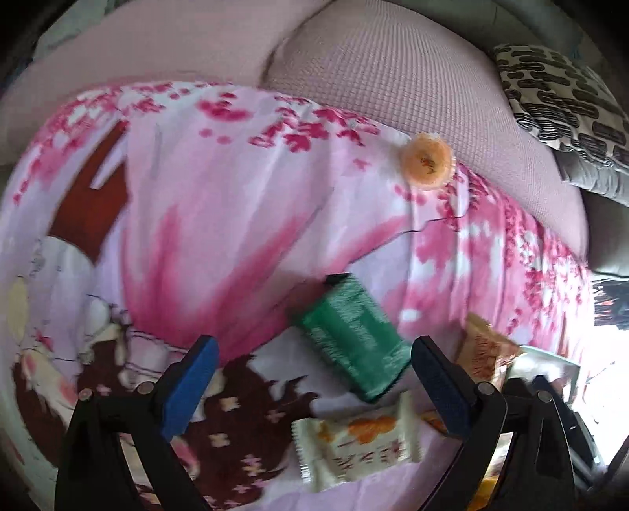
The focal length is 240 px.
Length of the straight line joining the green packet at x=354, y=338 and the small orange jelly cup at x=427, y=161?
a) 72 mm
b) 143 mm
b)
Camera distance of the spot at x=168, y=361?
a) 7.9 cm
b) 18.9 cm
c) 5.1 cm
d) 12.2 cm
d)
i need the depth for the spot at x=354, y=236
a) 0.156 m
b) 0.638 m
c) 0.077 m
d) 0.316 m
a)
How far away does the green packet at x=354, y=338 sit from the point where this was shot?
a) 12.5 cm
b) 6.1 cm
a)
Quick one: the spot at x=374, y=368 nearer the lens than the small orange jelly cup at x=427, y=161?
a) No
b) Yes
b)
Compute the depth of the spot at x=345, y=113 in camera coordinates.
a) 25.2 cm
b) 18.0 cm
b)
